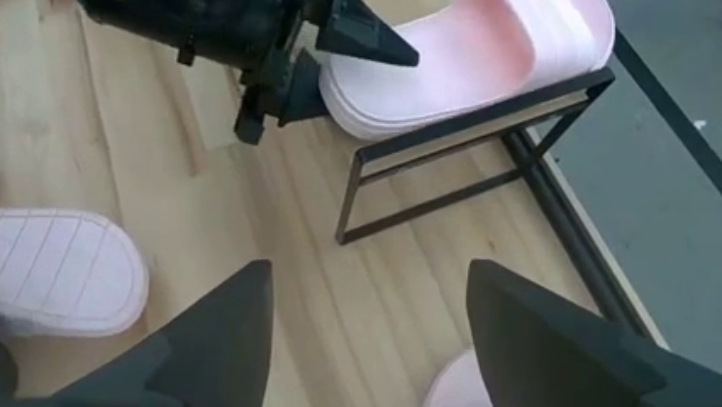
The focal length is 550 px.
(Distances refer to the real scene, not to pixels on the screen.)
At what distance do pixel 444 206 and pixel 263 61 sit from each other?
0.271 meters

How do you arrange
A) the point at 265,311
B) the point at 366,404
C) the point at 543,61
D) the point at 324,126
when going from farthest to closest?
the point at 324,126, the point at 366,404, the point at 543,61, the point at 265,311

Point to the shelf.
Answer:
(466, 155)

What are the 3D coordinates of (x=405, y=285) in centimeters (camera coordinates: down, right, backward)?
(7.4, 4.0, -50.7)

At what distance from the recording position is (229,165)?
0.543 meters

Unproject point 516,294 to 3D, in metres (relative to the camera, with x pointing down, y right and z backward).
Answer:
(0.014, 0.025, -0.091)

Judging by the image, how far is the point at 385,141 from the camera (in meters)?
0.360

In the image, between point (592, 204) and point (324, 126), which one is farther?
point (592, 204)

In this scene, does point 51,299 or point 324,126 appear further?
point 324,126

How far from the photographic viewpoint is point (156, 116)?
0.559m

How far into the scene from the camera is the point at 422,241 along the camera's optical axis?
528mm

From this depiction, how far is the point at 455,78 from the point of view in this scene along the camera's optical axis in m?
0.365

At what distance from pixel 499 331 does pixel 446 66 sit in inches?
11.82

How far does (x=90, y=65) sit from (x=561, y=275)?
533 mm

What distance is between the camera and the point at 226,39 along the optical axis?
315mm

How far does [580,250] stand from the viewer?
0.528 metres

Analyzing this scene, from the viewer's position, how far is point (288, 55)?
1.114 ft

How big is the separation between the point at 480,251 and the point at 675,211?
131.2 centimetres
